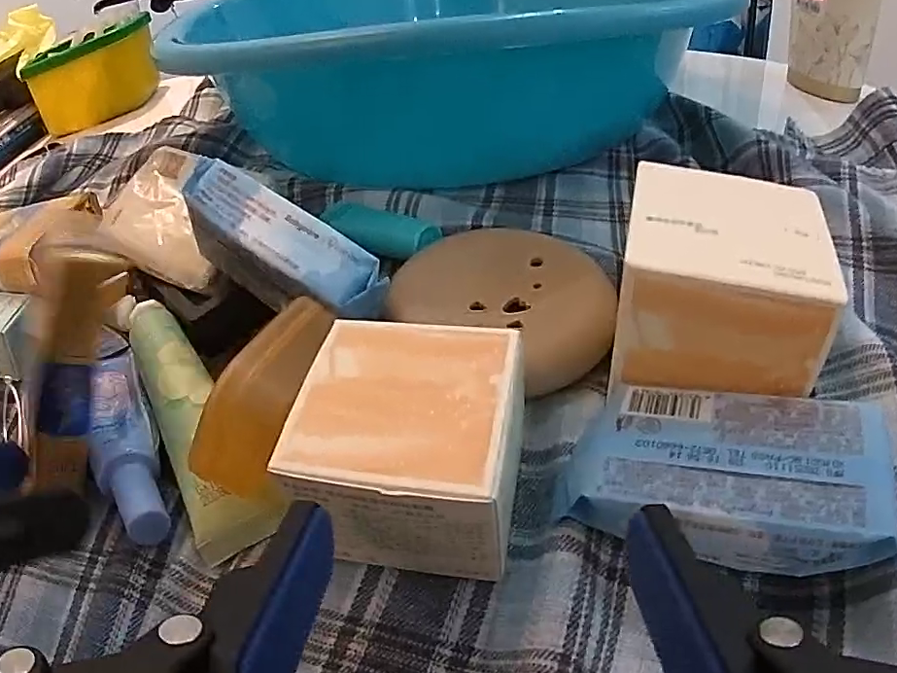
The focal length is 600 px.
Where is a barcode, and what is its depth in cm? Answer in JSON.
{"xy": [665, 404], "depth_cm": 15.0}
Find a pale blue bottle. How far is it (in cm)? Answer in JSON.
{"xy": [126, 449], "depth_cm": 16.4}
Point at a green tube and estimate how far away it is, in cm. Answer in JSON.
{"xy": [175, 381], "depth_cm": 18.6}
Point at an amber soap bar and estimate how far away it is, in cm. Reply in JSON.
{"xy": [253, 410], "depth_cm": 14.3}
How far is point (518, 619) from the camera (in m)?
0.14
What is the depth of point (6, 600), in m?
0.14
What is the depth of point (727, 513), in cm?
12.3
